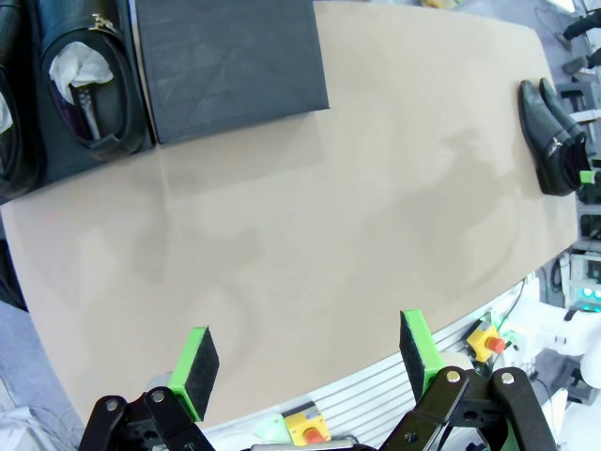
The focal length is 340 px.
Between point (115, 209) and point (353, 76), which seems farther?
point (353, 76)

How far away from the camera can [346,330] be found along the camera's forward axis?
0.510 metres

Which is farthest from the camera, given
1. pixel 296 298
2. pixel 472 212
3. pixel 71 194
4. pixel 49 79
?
pixel 472 212

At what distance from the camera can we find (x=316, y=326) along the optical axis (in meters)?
0.493

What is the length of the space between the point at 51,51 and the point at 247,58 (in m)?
0.221

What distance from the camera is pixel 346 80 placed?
0.486m

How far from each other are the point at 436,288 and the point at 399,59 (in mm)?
401

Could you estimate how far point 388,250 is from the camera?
524mm

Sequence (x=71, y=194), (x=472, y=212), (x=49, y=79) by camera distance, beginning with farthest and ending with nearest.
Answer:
(x=472, y=212)
(x=71, y=194)
(x=49, y=79)

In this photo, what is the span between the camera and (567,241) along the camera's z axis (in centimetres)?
71.7

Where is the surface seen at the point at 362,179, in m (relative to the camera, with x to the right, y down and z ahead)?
(0.090, -0.076, 0.503)

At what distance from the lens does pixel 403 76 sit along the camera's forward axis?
51.9 centimetres

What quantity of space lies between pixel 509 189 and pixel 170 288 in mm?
655

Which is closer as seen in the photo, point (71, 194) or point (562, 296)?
point (71, 194)

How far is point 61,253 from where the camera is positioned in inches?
14.59

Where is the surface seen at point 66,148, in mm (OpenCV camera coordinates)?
(-264, -92, 309)

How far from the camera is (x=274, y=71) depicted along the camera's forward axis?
0.376 m

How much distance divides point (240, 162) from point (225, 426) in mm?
504

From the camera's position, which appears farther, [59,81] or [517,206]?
[517,206]

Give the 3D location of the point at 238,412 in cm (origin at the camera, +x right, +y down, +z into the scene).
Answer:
(-9.8, 27.4, 46.1)

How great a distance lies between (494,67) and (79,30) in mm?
738

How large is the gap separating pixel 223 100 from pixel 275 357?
0.356 m

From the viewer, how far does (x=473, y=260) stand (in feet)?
1.937
